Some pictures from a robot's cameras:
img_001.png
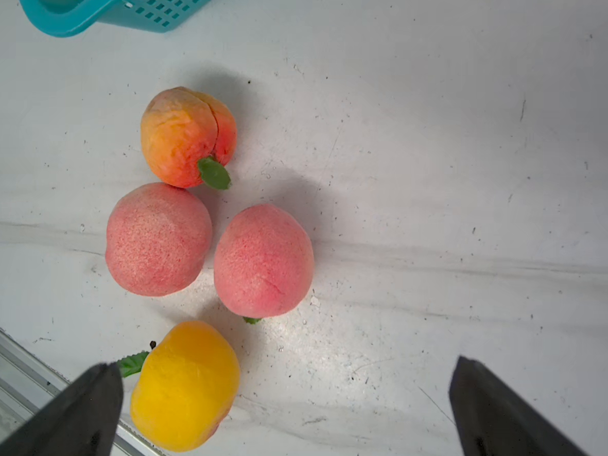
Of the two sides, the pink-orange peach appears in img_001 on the left.
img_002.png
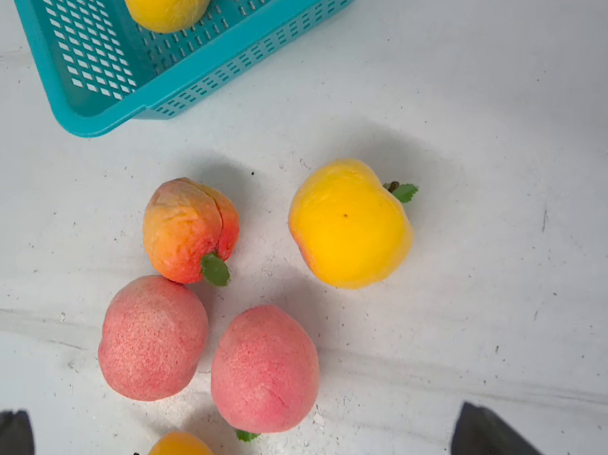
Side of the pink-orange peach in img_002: left.
